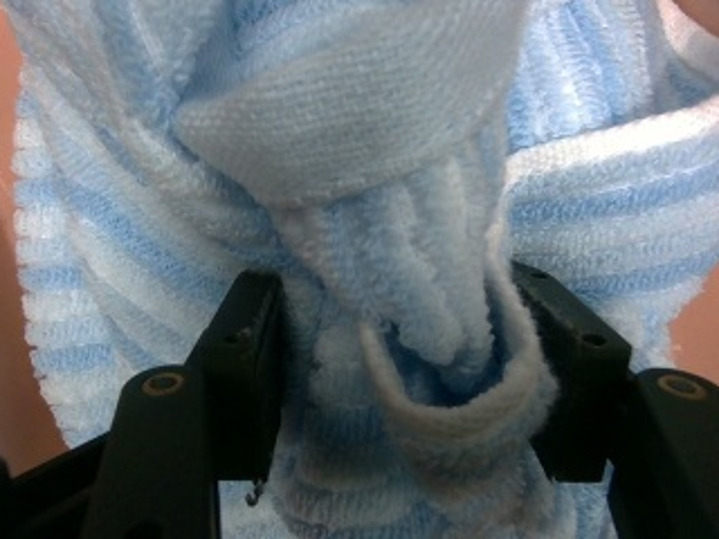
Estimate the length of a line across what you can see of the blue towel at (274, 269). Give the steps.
Real span ≈ 13.6 cm
Edge pixels: (21, 269), (708, 269)
Span in the image = 708 − 21 = 687 px
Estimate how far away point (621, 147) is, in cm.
8.4
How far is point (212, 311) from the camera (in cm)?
9.2
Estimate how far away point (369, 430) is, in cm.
8.6
